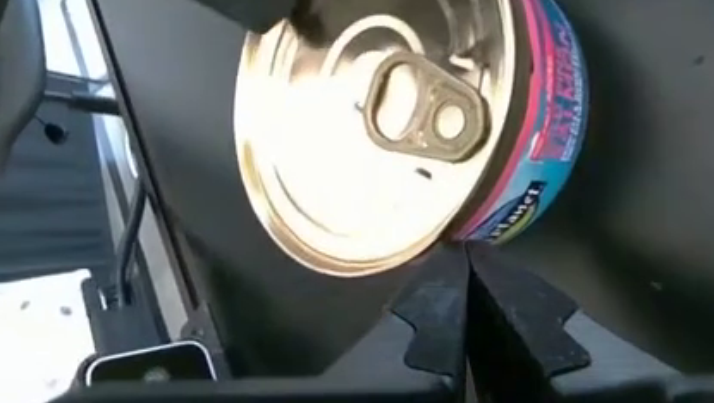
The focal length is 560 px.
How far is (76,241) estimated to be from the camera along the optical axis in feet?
6.957

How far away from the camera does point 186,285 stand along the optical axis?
26.1cm

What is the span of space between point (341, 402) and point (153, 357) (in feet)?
0.658

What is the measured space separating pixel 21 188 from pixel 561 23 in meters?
2.212

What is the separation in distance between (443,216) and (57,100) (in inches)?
62.08

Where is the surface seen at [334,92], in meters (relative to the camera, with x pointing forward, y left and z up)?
(0.136, 0.005, 0.027)

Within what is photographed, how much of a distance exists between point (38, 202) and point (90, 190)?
18.2 cm

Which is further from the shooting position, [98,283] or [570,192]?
[98,283]

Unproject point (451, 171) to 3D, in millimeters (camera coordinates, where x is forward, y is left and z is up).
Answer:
(110, -19, 6)

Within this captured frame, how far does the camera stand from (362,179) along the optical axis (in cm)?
12.7

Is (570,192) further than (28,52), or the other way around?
(28,52)

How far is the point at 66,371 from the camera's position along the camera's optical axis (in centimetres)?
185.2

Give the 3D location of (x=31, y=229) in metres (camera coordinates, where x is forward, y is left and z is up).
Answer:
(2.017, 1.094, -0.091)

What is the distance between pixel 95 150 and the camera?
220.9cm

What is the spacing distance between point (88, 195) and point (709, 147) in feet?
7.598

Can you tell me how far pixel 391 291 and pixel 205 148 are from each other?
125 mm

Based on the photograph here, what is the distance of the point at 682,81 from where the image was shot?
0.379 feet

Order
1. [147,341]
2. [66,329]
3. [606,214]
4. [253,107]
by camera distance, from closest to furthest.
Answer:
[606,214]
[253,107]
[147,341]
[66,329]

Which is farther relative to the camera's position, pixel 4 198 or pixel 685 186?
pixel 4 198

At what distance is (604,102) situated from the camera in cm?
12.8

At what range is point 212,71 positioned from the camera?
10.07 inches

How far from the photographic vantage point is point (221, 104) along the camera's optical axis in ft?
0.820

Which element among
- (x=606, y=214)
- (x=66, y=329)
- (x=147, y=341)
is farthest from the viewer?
(x=66, y=329)
